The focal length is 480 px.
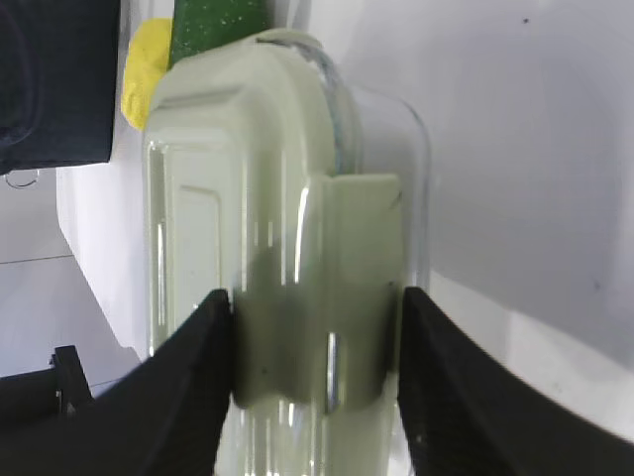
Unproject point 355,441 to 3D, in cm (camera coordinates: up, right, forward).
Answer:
(-4.6, 0.7, 10.2)

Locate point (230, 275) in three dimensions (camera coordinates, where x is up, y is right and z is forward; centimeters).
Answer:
(-1.3, -2.0, 11.2)

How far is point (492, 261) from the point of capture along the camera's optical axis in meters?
0.13

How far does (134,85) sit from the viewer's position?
24.7 cm

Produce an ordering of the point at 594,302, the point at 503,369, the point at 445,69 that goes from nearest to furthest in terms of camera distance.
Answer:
the point at 503,369 → the point at 594,302 → the point at 445,69

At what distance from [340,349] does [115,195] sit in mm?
411

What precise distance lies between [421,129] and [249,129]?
6.1cm

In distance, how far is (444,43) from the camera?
0.14 metres

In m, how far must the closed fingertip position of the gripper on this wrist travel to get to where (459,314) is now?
0.04

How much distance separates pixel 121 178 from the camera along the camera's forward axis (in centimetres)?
43.4

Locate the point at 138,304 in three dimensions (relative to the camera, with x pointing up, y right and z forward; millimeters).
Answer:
(-74, -158, 425)

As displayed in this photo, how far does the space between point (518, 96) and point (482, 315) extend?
58mm

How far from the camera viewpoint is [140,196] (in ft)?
1.28

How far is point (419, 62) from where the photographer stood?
0.14 m

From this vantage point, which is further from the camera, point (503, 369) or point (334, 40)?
point (334, 40)

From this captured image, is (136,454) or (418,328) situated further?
(418,328)

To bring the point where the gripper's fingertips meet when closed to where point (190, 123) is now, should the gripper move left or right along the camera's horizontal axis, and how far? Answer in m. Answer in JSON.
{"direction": "left", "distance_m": 0.033}

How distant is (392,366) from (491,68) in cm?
7.8

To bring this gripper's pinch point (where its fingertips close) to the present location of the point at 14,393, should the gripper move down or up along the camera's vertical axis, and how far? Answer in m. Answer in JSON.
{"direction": "down", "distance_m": 0.185}

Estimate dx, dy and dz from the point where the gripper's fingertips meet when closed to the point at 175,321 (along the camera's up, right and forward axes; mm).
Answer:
(-5, -42, 26)

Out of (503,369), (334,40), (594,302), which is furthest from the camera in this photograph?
(334,40)

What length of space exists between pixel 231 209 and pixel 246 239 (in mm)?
11

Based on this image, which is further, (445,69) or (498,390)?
(445,69)

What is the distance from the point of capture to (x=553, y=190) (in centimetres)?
11.4

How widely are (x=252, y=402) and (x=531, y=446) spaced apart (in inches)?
2.48

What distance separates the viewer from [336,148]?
97 mm

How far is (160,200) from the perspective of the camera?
0.486 feet
